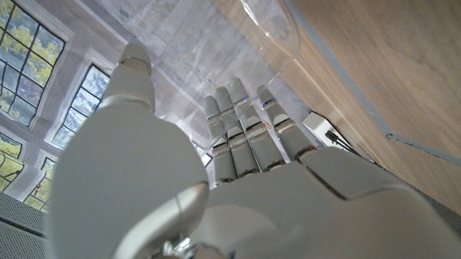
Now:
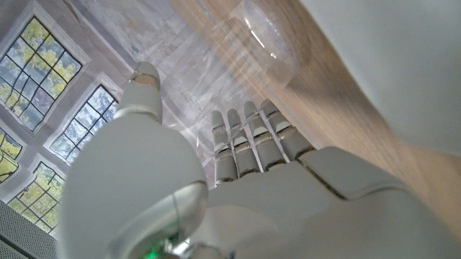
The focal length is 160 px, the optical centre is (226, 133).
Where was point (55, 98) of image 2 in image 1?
[43, 87]
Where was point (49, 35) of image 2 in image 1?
[15, 7]
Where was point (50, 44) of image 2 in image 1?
[19, 19]
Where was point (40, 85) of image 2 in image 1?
[22, 73]
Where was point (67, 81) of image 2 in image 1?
[52, 64]
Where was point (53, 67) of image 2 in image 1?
[31, 49]
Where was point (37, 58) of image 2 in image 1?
[9, 39]
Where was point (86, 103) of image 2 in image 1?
[81, 87]
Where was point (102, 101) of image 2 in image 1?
[98, 84]
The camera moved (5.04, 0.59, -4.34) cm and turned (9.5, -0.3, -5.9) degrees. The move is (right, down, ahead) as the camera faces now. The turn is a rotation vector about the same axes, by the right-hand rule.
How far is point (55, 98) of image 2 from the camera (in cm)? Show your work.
Match in image 1: (43, 87)
Lens distortion: small
With the camera's turn undone = (43, 87) rotated by (-9.5, 0.3, 5.9) degrees = (57, 97)
Parallax in x = 57 - 55 = 2 px, too small to triangulate
Depth by eye: about 48.6 cm
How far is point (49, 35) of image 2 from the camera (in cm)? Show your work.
Match in image 1: (15, 7)
Lens distortion: small, but non-square pixels can throw off triangulation
Depth by eye: about 45.1 cm
